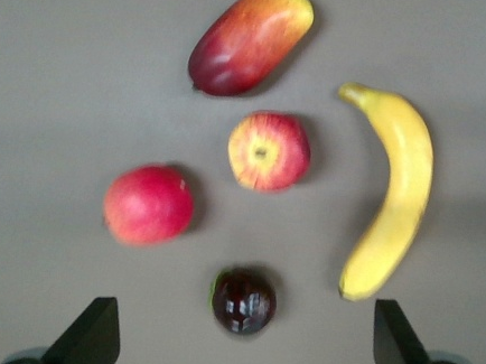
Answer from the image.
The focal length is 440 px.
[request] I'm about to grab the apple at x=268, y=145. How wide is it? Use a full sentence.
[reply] The true width of the apple at x=268, y=145 is 6.6 centimeters.
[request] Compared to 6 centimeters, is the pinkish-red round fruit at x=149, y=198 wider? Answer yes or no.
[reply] Yes.
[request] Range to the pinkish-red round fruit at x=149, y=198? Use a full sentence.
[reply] The photo places the pinkish-red round fruit at x=149, y=198 at a depth of 37.9 centimeters.
